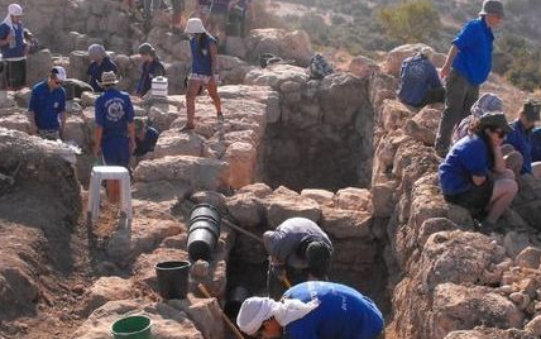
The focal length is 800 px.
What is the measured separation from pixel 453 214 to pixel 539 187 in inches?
38.7

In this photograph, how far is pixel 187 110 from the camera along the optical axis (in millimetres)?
11068

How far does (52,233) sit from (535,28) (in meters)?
43.1

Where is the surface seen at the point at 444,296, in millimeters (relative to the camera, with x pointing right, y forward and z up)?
(1266, 5778, -925)

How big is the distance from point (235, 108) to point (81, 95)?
8.78 ft

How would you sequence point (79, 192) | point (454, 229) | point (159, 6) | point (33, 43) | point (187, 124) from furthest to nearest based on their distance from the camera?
point (159, 6)
point (33, 43)
point (187, 124)
point (79, 192)
point (454, 229)

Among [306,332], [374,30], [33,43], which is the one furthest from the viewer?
[374,30]

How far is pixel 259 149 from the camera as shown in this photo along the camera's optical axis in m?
12.5

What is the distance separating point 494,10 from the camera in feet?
28.4

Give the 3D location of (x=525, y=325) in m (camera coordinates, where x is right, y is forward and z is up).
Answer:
(1.76, 5.46, -1.08)

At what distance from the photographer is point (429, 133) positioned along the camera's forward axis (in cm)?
943

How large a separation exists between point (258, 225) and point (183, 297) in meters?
2.17

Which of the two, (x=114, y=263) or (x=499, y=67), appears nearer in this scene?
(x=114, y=263)

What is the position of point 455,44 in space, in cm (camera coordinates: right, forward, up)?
(203, 884, 136)

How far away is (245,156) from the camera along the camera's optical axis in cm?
1045

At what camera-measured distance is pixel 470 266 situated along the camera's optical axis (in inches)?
241

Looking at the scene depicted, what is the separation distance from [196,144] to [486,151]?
14.5 feet

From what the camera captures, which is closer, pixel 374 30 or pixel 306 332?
pixel 306 332

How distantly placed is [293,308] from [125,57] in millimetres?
11838

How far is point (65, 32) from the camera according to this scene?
18143 millimetres

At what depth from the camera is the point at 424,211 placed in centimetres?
736

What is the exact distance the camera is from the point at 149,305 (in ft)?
22.5

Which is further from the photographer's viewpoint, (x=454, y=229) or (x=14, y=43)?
(x=14, y=43)
